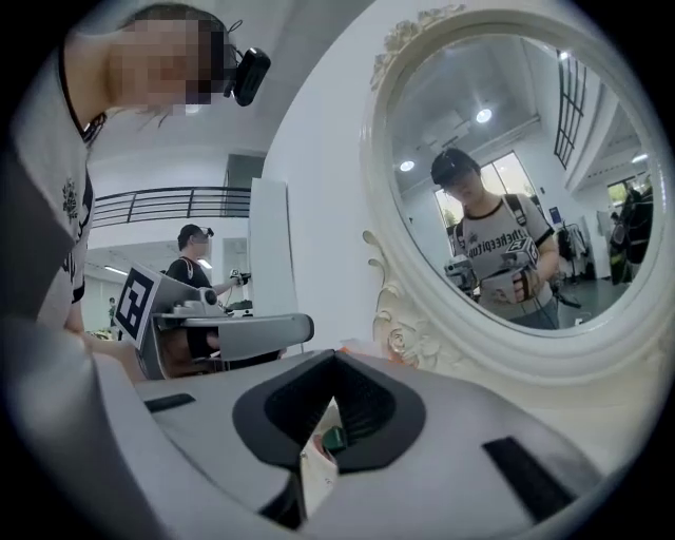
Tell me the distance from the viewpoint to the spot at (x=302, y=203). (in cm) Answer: I'd estimate 78.7 centimeters.
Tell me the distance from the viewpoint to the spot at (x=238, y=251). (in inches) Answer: 114.1 inches or so.
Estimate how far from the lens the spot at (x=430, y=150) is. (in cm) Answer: I'd estimate 22.7 centimeters.
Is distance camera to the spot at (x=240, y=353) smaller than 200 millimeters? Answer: yes
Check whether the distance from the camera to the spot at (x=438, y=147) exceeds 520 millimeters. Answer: no
